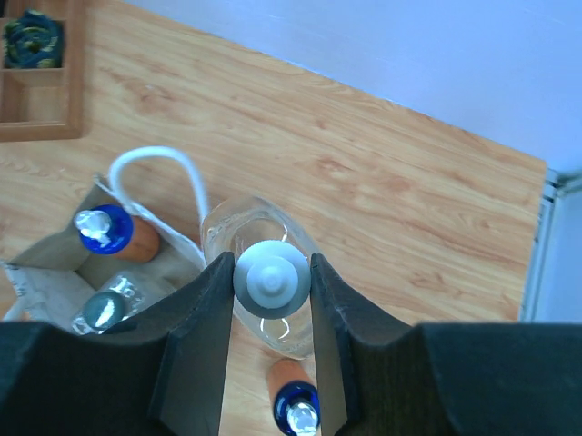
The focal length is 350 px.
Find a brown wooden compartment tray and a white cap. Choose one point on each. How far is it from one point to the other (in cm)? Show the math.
Brown wooden compartment tray: at (41, 99), depth ≈ 54.3 cm
White cap: at (271, 279), depth ≈ 12.3 cm
Gap across the image ≈ 42.8 cm
Depth gap = 54.3 - 12.3 = 42.0 cm
Straight-line distance = sqrt(gap across the image^2 + depth gap^2) = sqrt(42.8^2 + 42.0^2) = 60.0 cm
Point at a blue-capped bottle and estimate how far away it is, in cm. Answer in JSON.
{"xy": [110, 232], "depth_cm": 37.4}
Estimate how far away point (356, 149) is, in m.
0.583
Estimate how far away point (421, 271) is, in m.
0.552
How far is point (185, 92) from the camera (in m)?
0.574
